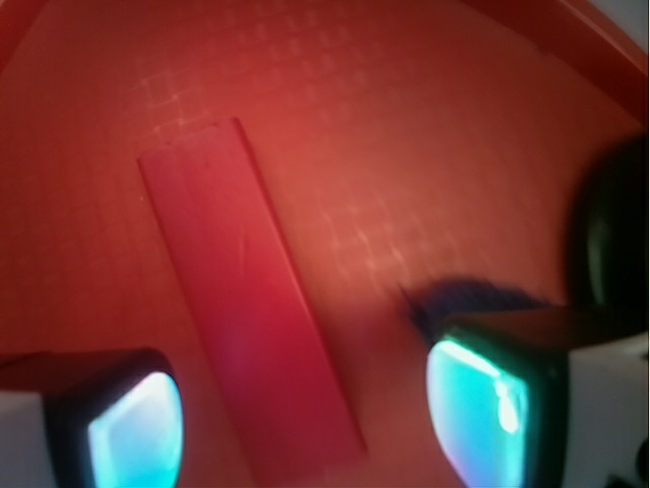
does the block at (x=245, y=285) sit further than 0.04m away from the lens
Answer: Yes.
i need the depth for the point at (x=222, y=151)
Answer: 0.09m.
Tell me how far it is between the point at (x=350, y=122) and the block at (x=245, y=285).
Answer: 0.06m.
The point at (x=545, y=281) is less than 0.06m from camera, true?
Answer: No.
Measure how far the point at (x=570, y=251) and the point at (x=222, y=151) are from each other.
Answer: 0.11m.
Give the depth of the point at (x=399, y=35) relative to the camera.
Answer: 0.11m.
